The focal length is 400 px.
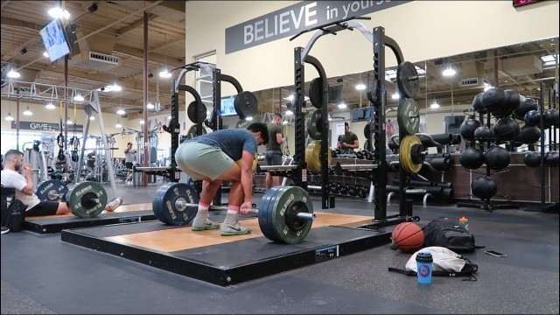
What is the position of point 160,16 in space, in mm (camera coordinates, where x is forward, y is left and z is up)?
(9719, 2898, 3429)

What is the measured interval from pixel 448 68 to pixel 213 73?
325cm

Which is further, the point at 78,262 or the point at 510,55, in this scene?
the point at 510,55

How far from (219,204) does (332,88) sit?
294 centimetres

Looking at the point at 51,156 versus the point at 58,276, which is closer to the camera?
the point at 58,276

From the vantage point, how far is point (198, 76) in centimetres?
892

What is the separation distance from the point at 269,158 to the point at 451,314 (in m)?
3.99

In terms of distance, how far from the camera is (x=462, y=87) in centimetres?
569

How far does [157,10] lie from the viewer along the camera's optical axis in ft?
29.6

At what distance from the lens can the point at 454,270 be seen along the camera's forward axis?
2.17m

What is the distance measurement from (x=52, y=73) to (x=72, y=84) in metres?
1.69

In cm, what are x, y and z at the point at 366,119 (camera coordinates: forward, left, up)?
(654, -141, 62)

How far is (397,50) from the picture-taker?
3904 millimetres

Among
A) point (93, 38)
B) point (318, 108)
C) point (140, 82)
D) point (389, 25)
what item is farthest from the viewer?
point (140, 82)

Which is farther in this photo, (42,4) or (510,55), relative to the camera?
(42,4)

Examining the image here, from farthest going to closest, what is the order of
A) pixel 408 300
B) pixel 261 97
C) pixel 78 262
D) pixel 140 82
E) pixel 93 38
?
pixel 140 82, pixel 93 38, pixel 261 97, pixel 78 262, pixel 408 300

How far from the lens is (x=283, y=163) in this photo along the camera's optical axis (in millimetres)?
6074

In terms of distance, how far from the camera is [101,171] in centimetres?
1166

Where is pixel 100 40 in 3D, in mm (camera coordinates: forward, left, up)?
(10320, 4633, 3010)

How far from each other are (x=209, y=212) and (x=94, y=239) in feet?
5.87

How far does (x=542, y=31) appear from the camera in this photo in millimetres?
4539

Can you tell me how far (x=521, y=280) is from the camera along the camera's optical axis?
2.05 metres

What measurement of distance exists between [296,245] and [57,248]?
5.80 ft
